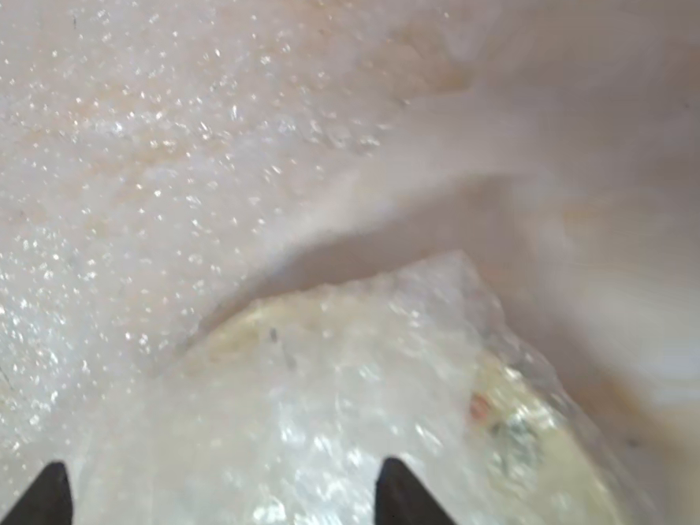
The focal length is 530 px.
### Give the 3D distance separating the point at (424, 243) and the point at (335, 198). Give it in centimetres. Answer in JSON.
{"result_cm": 3.3}

### Estimate the distance between the camera and the point at (260, 371). Give it in centimetres. Answer in JSON.
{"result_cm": 20.1}

### Check whether the distance from the camera to the point at (468, 361) exceeds 10 cm. Answer in JSON.
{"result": true}

### Tell me the distance from the viewpoint to the point at (664, 3). Give it in centimetres. Answer in JSON.
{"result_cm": 16.4}

### Q: distance between the point at (632, 394) and the point at (260, 371), in centimetres? Answer in JSON.
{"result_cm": 11.0}

